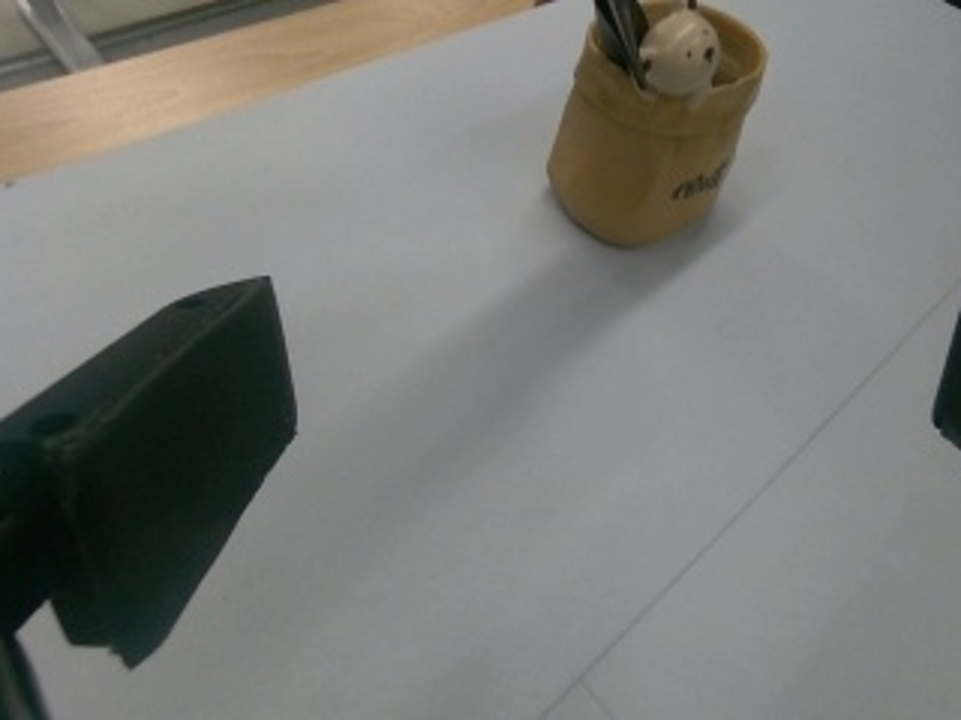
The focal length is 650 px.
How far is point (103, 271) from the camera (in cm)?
25.1
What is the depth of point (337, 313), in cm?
25.5
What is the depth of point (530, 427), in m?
0.238
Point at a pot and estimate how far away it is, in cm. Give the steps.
Pixel: (653, 142)
Edges: (572, 94), (734, 151)
Size in the image = √((734 - 572)² + (151 - 94)²) = 172 px
Physical size ≈ 7.3 cm
Depth = focal length × physical size / size in the image = 650 × 7.3 / 172 = 27.6 cm
